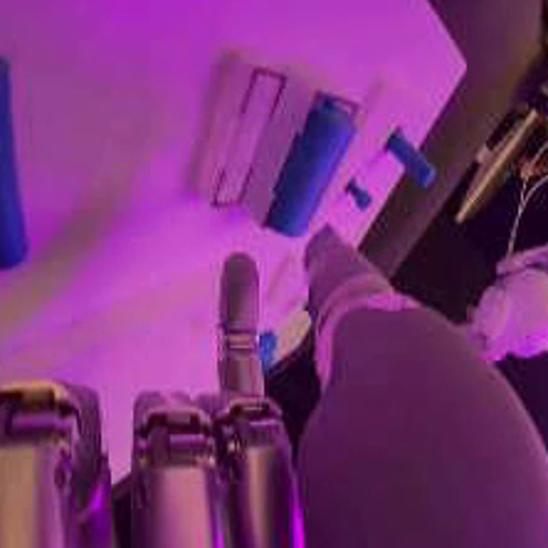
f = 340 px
- checking depth order, point 8,292 or point 336,13 nearer the camera?
= point 8,292
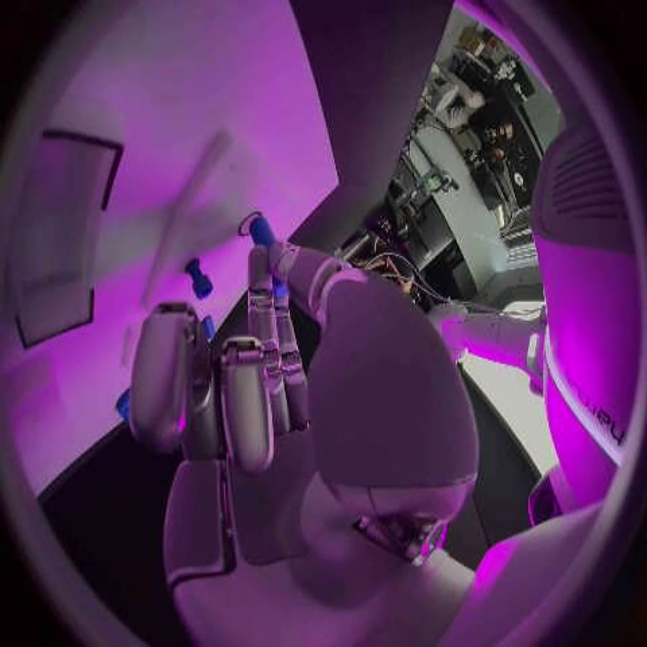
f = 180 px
- checking depth order, point 299,151 or point 467,340 nearer the camera?
= point 299,151
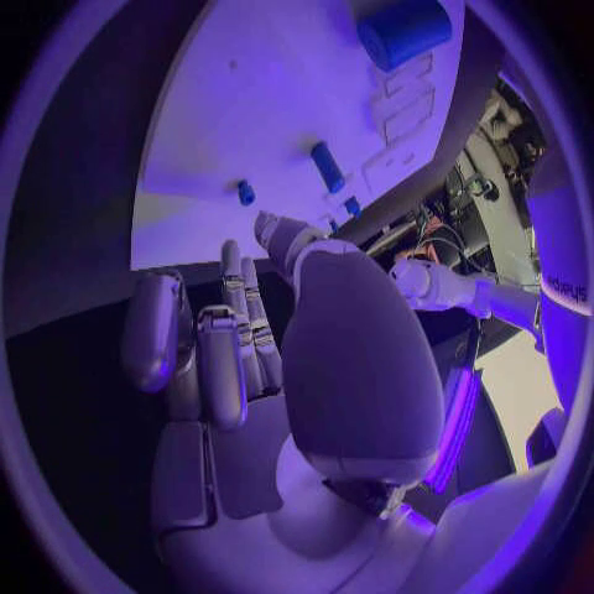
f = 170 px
- checking depth order, point 275,167 or point 170,166 nearer the camera?
= point 170,166
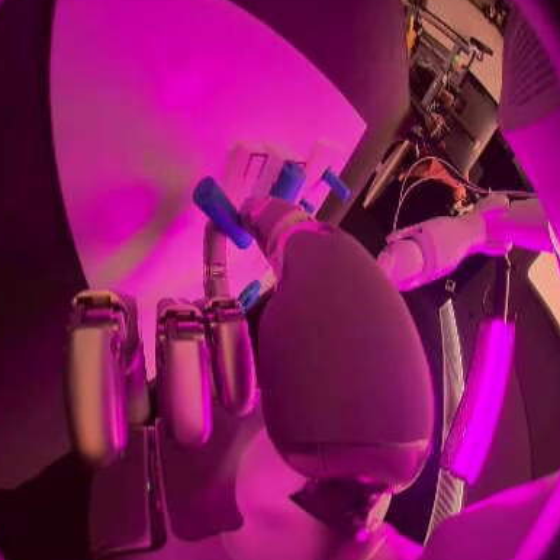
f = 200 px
- checking depth order, point 110,211 or point 385,122 nearer the camera?
= point 110,211
